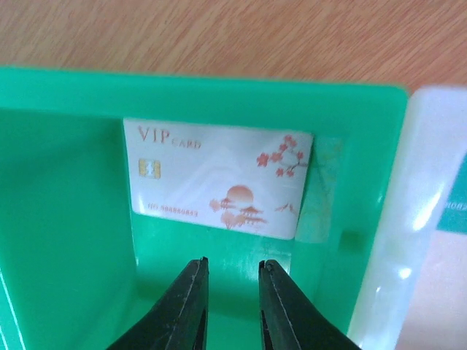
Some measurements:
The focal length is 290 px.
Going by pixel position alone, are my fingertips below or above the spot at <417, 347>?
above

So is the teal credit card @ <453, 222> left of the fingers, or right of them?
right

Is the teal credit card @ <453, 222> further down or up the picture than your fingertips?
up

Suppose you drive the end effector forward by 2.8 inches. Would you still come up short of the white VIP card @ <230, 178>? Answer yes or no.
no

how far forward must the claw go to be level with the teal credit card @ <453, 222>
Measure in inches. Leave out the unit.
1.3

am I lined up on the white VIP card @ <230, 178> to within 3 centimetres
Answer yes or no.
yes

